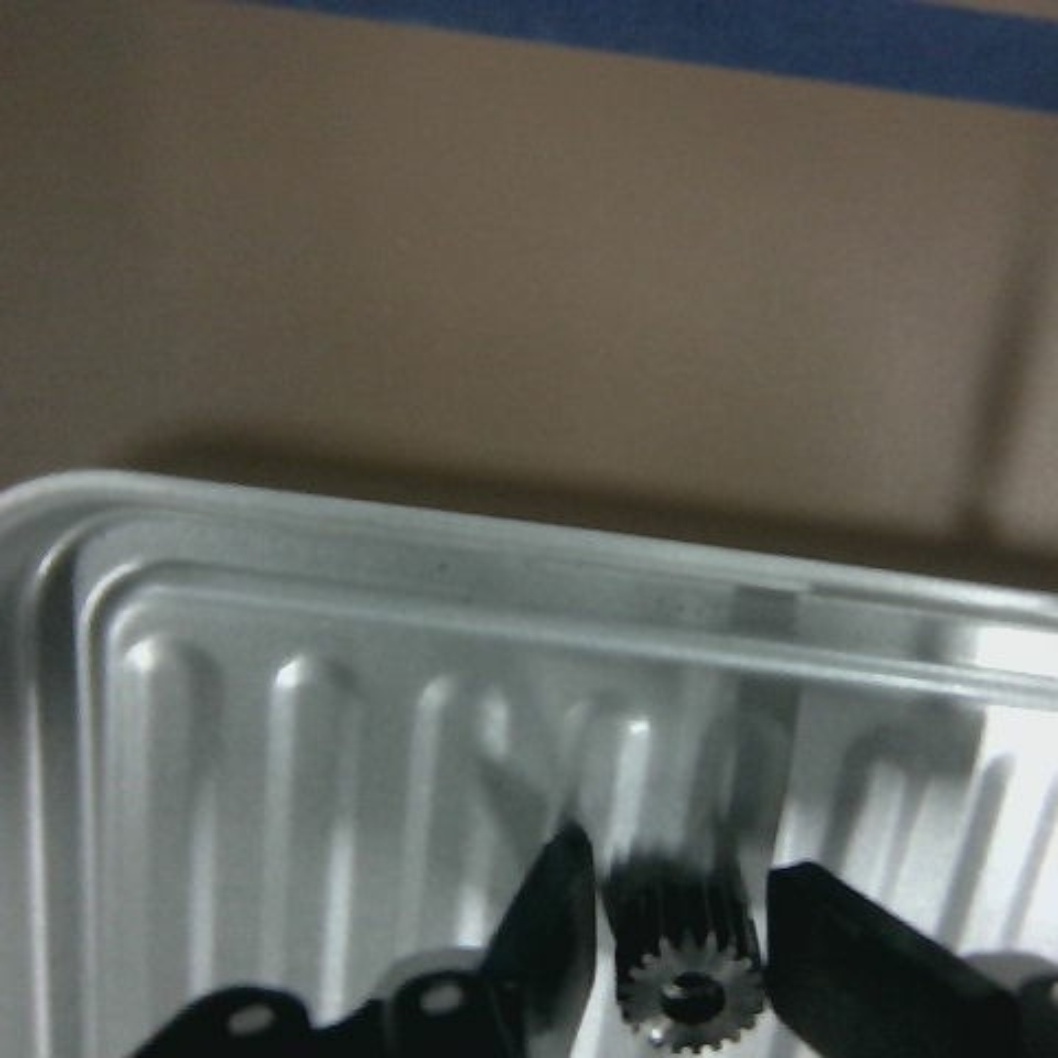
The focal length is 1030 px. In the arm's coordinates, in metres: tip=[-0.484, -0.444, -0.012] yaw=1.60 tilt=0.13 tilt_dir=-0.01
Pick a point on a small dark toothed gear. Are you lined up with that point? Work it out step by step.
Small dark toothed gear: at (684, 935)
Where the gripper would land: (679, 898)
Error right in the image ≈ -0.002 m
Error up in the image ≈ 0.011 m, ignoring height (the point only appears below the landing spot because of the viewpoint)
Image right, in the arm's axes = (cos(yaw), sin(yaw)) = (cos(1.60), sin(1.60)) = (-0.029, 1.000)
Image up, in the arm's axes = (-sin(yaw), cos(yaw)) = (-1.000, -0.029)
Move = error right × image right + error up × image up = -0.002 × (-0.029, 1.000) + 0.011 × (-1.000, -0.029) = (-0.011, -0.002) m
New position = tip + move = (-0.484, -0.444) + (-0.011, -0.002) = (-0.495, -0.446) m
Distance to move = √((-0.011)² + (-0.002)²) = 0.011 m
Lined up (within 0.02 m)? 0.011 < 0.02, so yes
